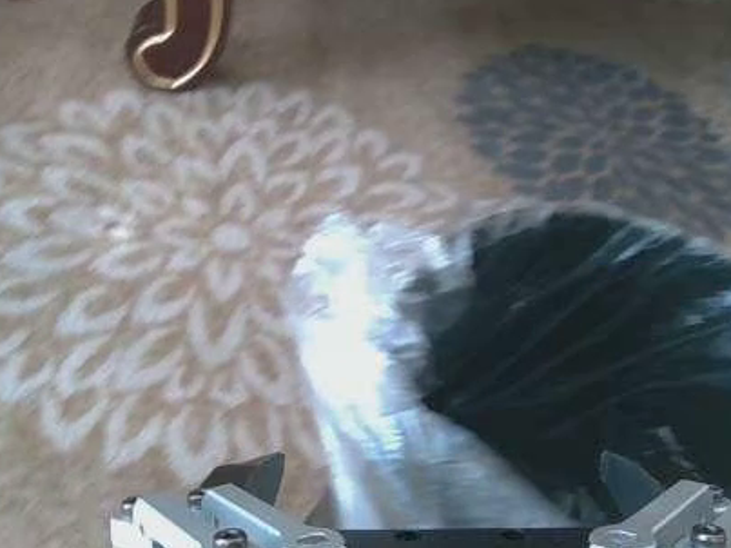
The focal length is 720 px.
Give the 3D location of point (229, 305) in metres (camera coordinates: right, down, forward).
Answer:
(-0.106, 0.025, 0.570)

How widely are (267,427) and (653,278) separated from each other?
291mm

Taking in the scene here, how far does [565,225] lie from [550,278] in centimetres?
2.4

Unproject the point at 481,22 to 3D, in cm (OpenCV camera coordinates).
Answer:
(15.6, -33.5, 96.1)

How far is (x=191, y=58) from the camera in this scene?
0.70 m

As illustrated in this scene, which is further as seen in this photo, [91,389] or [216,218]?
[216,218]

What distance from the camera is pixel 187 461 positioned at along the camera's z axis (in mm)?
477

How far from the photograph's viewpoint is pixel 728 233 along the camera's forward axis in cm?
77.1

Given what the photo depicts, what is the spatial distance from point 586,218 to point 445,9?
72.0cm

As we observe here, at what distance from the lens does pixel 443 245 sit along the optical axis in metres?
0.28

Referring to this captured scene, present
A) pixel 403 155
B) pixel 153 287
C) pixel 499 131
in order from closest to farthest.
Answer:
pixel 153 287
pixel 403 155
pixel 499 131

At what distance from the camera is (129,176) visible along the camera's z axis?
0.64 meters

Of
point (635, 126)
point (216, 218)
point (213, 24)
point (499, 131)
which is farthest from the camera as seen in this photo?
point (635, 126)

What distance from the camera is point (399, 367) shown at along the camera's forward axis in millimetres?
230

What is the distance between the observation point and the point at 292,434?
50.6 cm

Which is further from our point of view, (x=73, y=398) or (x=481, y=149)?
(x=481, y=149)

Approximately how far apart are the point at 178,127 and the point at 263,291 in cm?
21.1

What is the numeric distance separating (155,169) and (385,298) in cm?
46.1

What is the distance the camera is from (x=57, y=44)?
0.74 metres

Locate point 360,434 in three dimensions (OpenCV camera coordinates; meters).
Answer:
(-0.002, 0.051, 0.225)

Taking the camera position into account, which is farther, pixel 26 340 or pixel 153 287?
pixel 153 287

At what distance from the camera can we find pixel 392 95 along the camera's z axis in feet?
2.64

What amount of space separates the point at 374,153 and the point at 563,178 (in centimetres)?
21.0
